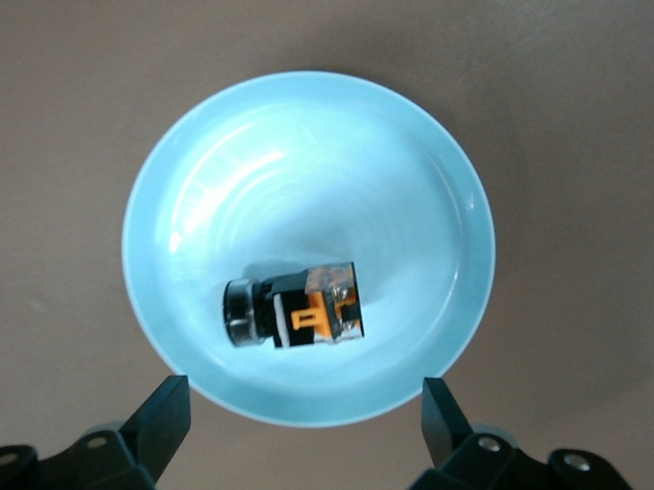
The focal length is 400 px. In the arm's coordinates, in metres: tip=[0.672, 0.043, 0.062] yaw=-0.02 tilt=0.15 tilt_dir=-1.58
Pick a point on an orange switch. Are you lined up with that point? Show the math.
Orange switch: pixel (294, 315)
Spot straight below the gripper: (312, 330)
Gap right in the picture ≈ -0.006 m
Gap up in the picture ≈ 0.026 m
Picture right, in the arm's axes = (cos(yaw), sin(yaw)) = (cos(-0.02), sin(-0.02)) = (1.000, -0.020)
Picture up, in the arm's axes = (-sin(yaw), cos(yaw)) = (0.020, 1.000)
Move = gap right × picture right + gap up × picture up = -0.006 × (1.000, -0.020) + 0.026 × (0.020, 1.000) = (-0.005, 0.026) m
Goal = tip + move = (0.672, 0.043) + (-0.005, 0.026) = (0.667, 0.069) m
Length of the move = √((-0.005)² + 0.026²) = 0.026 m
Lined up (within 0.02 m)? 0.026 ≥ 0.02, so no
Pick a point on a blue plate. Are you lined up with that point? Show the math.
Blue plate: pixel (429, 174)
Spot straight below the gripper: (312, 330)
Gap right in the picture ≈ 0.060 m
Gap up in the picture ≈ 0.088 m
Picture right, in the arm's axes = (cos(yaw), sin(yaw)) = (cos(-0.02), sin(-0.02)) = (1.000, -0.020)
Picture up, in the arm's axes = (-sin(yaw), cos(yaw)) = (0.020, 1.000)
Move = gap right × picture right + gap up × picture up = 0.060 × (1.000, -0.020) + 0.088 × (0.020, 1.000) = (0.062, 0.087) m
Goal = tip + move = (0.672, 0.043) + (0.062, 0.087) = (0.734, 0.130) m
Length of the move = √(0.062² + 0.087²) = 0.107 m
Lined up (within 0.02 m)? 0.107 ≥ 0.02, so no
